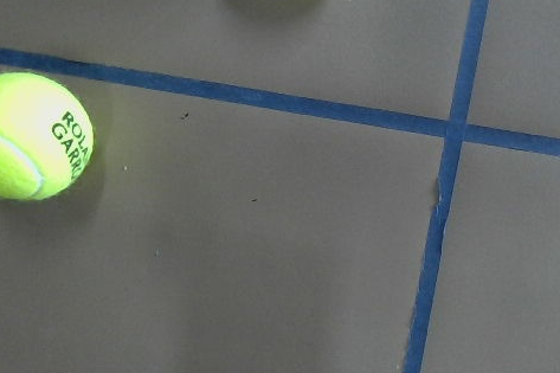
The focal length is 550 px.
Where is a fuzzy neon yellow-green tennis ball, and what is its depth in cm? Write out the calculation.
Position in the image: (32, 128)
Edges: (33, 74), (33, 199)
Apparent span = 199 - 74 = 125 px
Real span ~ 6.6 cm
Depth = focal length * real span / apparent span = 550 * 6.6 / 125 = 29.0 cm
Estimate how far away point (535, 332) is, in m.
0.317
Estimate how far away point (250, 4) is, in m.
0.323
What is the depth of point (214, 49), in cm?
32.5
